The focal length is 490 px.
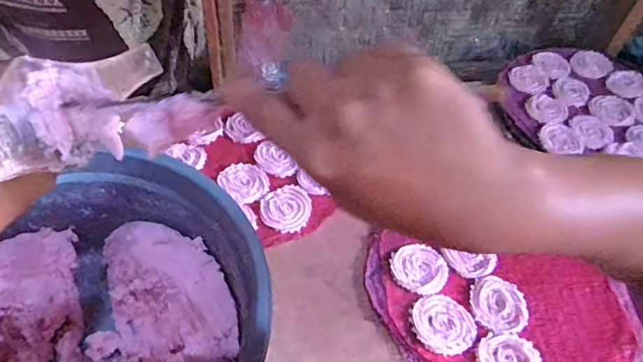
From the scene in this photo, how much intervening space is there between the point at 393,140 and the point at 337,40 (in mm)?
902

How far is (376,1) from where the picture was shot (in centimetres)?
102.3

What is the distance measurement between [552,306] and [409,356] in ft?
0.72

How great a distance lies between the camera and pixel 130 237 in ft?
1.94

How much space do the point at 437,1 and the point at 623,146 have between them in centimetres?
46.4

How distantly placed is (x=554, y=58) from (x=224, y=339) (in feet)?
2.88

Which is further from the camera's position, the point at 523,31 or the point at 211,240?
the point at 523,31

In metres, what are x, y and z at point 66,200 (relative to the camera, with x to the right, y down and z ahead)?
(-0.319, 0.024, 0.619)

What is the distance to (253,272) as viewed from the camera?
50.7 cm

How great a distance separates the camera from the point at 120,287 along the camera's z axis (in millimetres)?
612

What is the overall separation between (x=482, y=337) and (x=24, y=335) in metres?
0.55

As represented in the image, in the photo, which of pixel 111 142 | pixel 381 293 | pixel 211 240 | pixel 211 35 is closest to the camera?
pixel 111 142

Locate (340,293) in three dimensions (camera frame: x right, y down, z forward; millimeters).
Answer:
(25, 155, 678)

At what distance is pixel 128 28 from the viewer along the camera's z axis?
80.9 centimetres

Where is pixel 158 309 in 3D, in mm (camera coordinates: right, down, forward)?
(-197, 155, 596)

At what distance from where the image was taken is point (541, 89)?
37.99 inches

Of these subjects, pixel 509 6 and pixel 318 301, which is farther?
pixel 509 6

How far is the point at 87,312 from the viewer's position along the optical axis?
64.9 cm

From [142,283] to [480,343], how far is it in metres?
0.43

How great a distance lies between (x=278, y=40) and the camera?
1.04 meters

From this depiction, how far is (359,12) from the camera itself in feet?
3.40

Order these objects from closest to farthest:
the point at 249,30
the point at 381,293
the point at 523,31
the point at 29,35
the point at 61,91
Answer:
1. the point at 61,91
2. the point at 381,293
3. the point at 29,35
4. the point at 249,30
5. the point at 523,31

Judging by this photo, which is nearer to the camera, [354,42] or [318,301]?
[318,301]
